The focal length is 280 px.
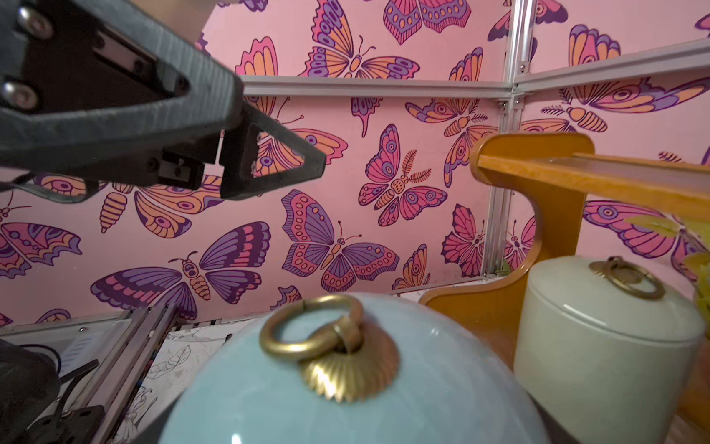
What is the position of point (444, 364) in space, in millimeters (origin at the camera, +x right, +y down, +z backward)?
(20, 29, -63)

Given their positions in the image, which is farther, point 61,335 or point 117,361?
point 61,335

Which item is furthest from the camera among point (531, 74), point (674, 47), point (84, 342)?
point (531, 74)

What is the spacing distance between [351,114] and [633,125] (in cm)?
46.0

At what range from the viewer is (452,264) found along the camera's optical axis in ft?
2.37

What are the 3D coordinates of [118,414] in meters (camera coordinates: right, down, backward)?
(-0.296, 0.225, -0.358)

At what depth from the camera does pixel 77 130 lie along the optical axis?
77 mm

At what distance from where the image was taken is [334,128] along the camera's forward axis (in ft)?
1.80

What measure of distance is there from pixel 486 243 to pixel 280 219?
1.685 feet

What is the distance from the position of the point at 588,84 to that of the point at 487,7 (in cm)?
25.5

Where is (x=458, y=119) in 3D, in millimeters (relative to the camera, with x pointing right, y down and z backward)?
(230, -213, -618)

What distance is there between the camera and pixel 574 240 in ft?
0.88

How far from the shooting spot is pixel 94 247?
49.5 centimetres

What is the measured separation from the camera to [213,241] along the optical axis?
54.6 cm

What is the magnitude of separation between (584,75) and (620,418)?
1.691 ft

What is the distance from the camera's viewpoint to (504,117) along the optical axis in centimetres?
63.1

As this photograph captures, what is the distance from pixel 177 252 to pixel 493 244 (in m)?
0.71

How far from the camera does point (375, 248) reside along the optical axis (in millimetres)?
647

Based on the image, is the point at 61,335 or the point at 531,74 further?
the point at 531,74

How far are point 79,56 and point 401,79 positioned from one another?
0.52 metres

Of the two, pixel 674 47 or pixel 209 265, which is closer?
pixel 674 47

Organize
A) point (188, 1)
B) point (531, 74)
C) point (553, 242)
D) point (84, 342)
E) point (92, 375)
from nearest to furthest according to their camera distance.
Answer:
point (188, 1)
point (553, 242)
point (92, 375)
point (84, 342)
point (531, 74)

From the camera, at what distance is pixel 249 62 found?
48.3 cm
